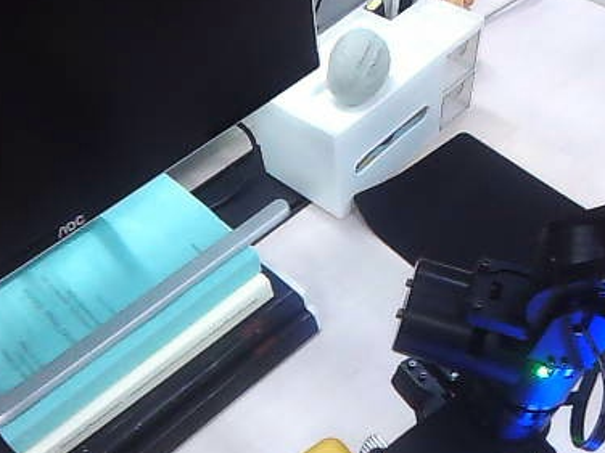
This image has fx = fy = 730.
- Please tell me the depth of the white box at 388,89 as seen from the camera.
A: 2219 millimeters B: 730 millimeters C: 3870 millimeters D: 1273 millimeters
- B
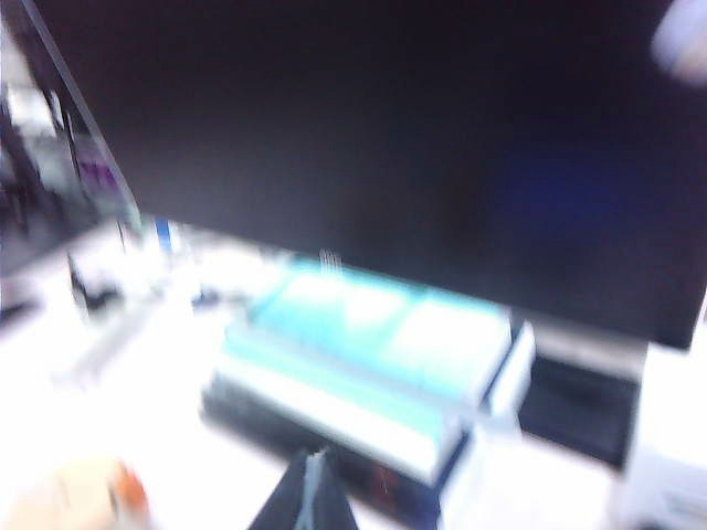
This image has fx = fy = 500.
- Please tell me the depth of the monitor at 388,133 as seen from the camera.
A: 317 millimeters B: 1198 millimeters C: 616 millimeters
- A
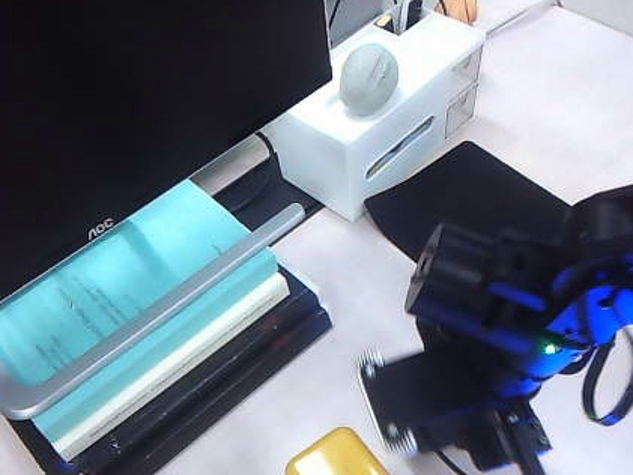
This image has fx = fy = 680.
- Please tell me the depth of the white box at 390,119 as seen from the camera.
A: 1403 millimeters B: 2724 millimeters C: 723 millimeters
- C
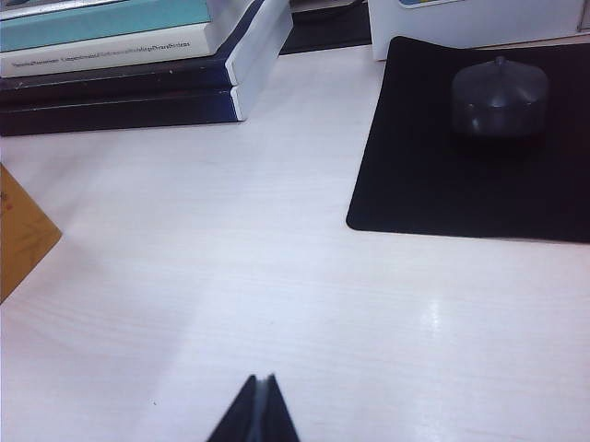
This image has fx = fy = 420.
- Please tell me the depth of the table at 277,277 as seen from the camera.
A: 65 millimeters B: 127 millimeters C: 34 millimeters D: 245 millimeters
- D
